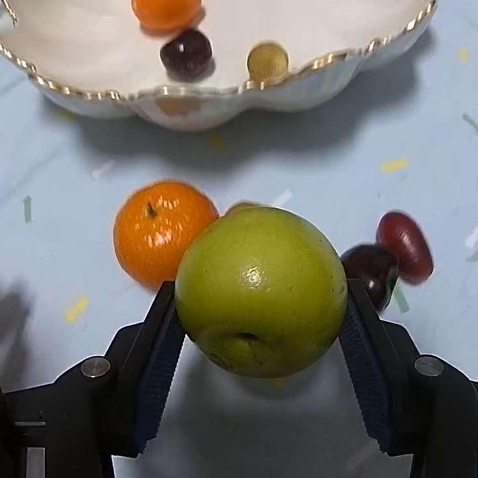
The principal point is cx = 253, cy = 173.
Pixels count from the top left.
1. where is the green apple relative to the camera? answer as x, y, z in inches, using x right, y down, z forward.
[0.0, 0.9, 3.5]
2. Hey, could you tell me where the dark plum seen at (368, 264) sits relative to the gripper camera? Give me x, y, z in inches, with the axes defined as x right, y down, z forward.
[1.6, 1.2, 5.9]
